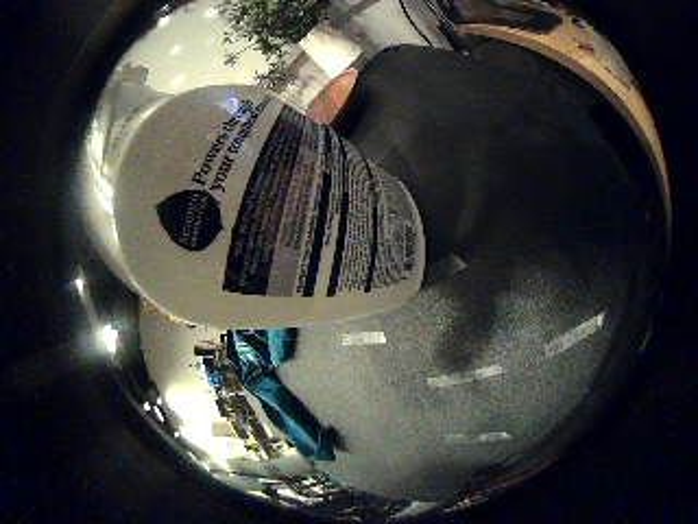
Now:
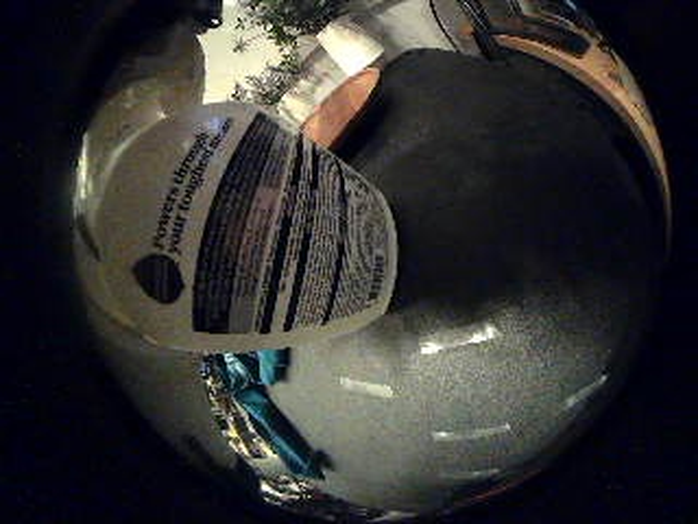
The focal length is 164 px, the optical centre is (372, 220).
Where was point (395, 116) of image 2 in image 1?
[374, 111]
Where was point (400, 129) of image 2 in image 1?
[378, 122]
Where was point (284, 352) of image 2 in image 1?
[292, 329]
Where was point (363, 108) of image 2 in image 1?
[344, 107]
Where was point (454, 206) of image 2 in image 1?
[421, 175]
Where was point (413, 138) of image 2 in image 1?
[388, 128]
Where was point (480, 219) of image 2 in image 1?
[441, 181]
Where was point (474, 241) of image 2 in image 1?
[437, 198]
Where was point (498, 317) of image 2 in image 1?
[463, 256]
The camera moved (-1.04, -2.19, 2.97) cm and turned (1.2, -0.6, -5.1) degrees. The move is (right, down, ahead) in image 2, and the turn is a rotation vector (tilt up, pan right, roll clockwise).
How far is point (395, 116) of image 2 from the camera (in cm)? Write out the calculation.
Same point in image 1: (374, 111)
Lens distortion: too large to triangulate
Depth: about 18.9 cm
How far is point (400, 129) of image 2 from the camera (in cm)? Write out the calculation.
Same point in image 1: (378, 122)
Lens distortion: too large to triangulate
Depth: about 17.3 cm
